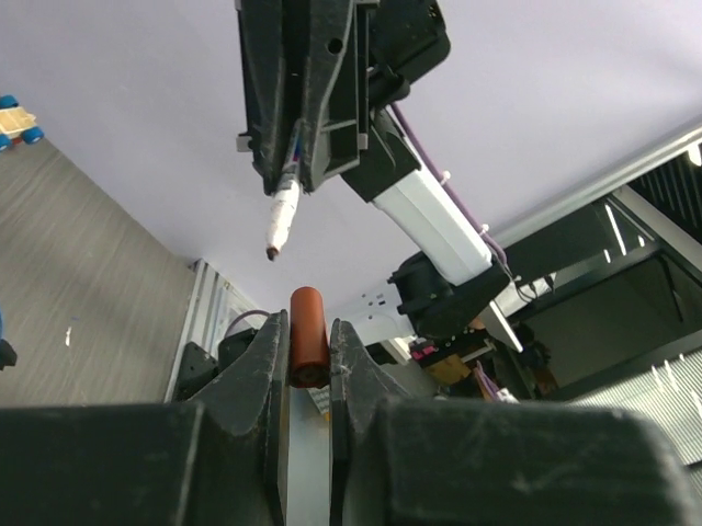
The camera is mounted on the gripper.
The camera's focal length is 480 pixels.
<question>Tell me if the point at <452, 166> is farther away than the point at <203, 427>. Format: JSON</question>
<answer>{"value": true}</answer>
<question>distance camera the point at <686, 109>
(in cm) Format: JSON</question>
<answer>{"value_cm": 81.9}</answer>
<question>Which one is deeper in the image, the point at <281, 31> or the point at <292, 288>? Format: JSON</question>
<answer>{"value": "point at <292, 288>"}</answer>
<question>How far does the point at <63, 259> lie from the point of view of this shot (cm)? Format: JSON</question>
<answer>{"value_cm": 59.0}</answer>
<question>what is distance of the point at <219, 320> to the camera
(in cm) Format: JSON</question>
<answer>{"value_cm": 84.2}</answer>
